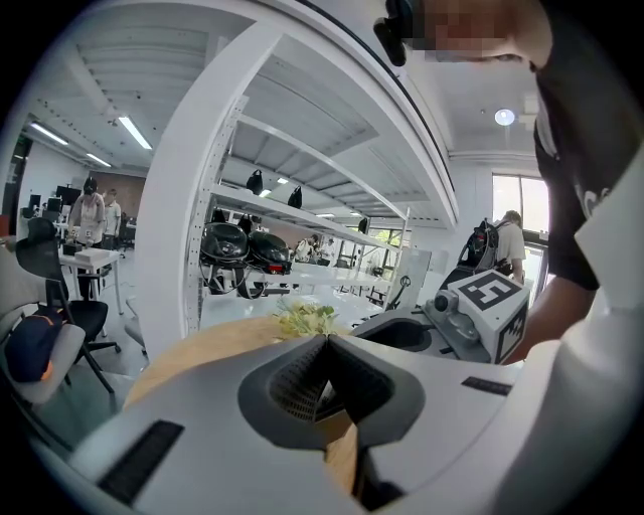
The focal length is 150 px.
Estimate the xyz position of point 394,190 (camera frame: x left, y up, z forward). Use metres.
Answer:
(-1.601, 1.527, 3.049)

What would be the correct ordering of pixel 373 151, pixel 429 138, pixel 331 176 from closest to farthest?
pixel 331 176 → pixel 429 138 → pixel 373 151

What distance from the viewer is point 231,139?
2.599 ft

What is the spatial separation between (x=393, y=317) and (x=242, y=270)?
811 mm

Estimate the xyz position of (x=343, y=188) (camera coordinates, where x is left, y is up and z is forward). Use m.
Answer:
(-0.195, 0.676, 1.377)

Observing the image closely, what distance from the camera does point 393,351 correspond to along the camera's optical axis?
0.251 ft

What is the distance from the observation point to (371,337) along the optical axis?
0.508 ft

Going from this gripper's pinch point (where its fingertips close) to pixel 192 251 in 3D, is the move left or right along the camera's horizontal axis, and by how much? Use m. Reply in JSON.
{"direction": "left", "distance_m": 0.647}

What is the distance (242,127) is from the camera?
66.2 centimetres

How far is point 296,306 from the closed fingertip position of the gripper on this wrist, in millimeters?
306

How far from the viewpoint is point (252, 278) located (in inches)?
31.95

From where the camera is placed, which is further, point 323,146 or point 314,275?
point 323,146

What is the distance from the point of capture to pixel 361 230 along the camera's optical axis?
219.6cm

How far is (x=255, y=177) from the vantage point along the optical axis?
1200mm

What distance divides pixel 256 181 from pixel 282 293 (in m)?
1.309

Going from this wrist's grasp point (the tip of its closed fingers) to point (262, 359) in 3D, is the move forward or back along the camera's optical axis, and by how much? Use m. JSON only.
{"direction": "back", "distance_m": 0.039}

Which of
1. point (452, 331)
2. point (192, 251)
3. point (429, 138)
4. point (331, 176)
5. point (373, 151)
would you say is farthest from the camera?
point (373, 151)

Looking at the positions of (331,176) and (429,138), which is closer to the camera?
(331,176)

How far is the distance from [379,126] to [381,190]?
216.5 centimetres

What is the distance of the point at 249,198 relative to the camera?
2.404 feet

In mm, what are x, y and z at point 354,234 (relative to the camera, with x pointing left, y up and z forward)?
(-268, 204, 1271)

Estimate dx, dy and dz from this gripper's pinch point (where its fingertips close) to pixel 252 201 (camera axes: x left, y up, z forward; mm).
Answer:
(390, 361, 635)

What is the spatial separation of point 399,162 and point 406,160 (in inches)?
21.72

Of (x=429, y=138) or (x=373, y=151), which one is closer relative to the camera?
(x=429, y=138)

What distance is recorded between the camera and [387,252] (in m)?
5.253

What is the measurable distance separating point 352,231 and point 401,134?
4.078 feet

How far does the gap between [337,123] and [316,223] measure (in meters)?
1.643
